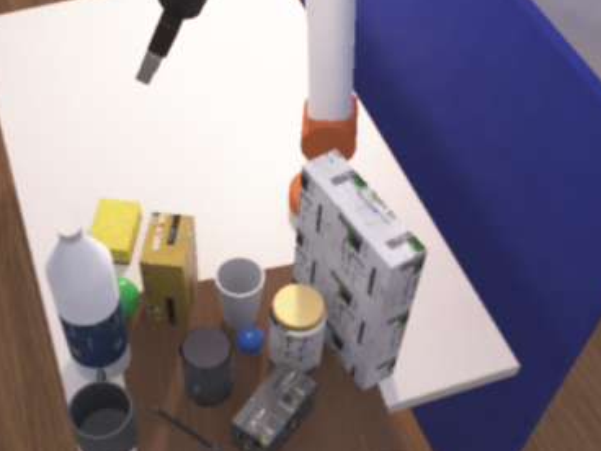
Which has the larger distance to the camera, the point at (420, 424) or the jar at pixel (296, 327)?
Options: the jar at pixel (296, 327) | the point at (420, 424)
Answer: the point at (420, 424)
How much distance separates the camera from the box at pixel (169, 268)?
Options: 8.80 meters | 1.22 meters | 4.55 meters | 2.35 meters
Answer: 1.22 meters
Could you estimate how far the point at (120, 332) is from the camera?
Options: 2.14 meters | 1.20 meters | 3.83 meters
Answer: 1.20 meters
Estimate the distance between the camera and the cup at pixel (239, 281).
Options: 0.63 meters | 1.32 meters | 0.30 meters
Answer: 1.32 meters
